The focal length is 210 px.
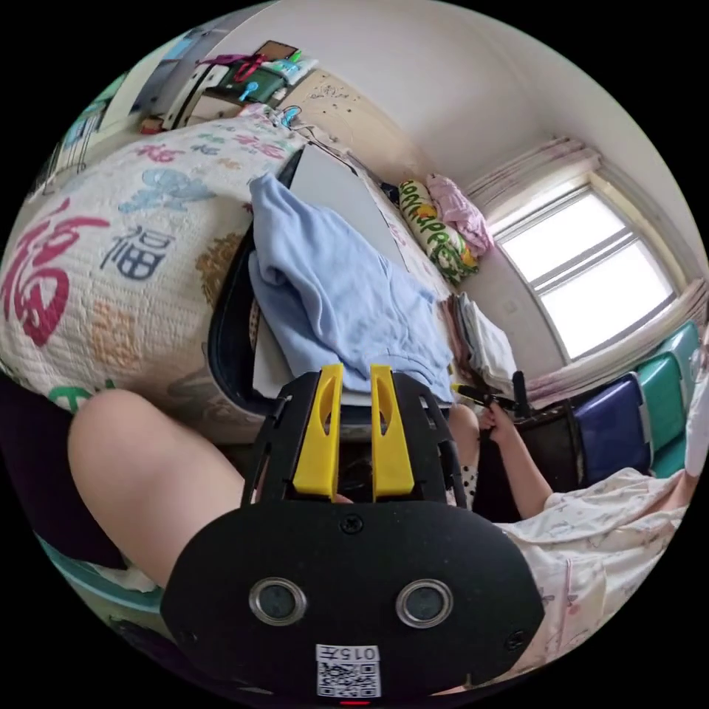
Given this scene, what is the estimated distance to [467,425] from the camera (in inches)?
31.16

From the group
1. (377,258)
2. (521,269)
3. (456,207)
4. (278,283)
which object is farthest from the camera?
(521,269)

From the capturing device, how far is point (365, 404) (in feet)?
1.319

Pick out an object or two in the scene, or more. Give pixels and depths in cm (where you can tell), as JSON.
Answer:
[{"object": "grey board", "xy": [332, 192], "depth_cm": 80.6}, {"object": "blue long sleeve", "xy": [332, 295]}, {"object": "window", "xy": [591, 266]}]

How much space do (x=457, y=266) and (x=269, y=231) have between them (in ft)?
7.906

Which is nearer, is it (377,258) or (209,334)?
(209,334)

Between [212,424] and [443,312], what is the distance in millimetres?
1339

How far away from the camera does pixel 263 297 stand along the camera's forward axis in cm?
32.7

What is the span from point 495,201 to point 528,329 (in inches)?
74.10

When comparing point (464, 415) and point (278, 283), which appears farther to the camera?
point (464, 415)

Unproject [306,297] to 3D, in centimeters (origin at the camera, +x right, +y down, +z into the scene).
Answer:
(-8.6, -11.3, 34.8)

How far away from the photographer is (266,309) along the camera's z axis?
322mm

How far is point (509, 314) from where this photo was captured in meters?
1.943

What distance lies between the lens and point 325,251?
0.499m

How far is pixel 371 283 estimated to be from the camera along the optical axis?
1.969 feet

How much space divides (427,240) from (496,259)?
3.361 ft

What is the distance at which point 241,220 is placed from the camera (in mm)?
390

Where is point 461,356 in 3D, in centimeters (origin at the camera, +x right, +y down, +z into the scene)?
(59.3, -3.1, 108.3)
